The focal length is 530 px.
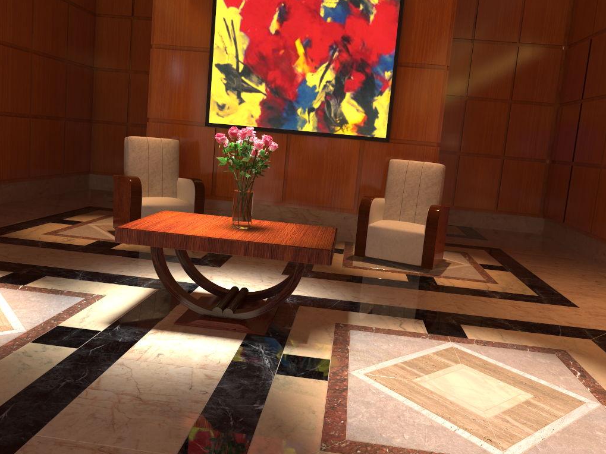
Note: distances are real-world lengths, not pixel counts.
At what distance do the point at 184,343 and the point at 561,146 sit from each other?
6.34 m

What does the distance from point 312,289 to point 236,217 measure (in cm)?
105

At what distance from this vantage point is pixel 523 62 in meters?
7.37

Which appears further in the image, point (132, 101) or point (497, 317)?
point (132, 101)

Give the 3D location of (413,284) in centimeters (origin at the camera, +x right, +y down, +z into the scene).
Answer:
(89, 47, 427)

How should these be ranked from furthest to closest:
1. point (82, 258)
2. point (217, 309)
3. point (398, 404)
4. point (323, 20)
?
point (323, 20) > point (82, 258) > point (217, 309) > point (398, 404)

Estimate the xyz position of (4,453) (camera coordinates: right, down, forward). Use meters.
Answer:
(-0.97, 0.73, 1.73)

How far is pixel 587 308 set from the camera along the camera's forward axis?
4.02 m

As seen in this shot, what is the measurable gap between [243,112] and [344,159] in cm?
121

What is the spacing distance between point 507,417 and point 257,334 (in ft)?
4.32

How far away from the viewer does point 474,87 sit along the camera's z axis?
24.6 feet

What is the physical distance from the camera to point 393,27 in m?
5.35

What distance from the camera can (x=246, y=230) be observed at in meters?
3.06

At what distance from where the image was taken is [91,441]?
184 cm

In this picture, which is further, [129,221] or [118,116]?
[118,116]

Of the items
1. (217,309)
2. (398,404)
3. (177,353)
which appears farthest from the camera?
(217,309)

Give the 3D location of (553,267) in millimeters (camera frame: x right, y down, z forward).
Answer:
(2583, 413, 5461)

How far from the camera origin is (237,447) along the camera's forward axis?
1876 mm

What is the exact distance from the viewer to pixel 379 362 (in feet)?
8.85

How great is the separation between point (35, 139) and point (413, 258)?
5094mm

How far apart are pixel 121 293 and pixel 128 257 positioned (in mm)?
996

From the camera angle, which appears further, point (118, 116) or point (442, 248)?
point (118, 116)

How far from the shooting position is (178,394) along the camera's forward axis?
220 centimetres
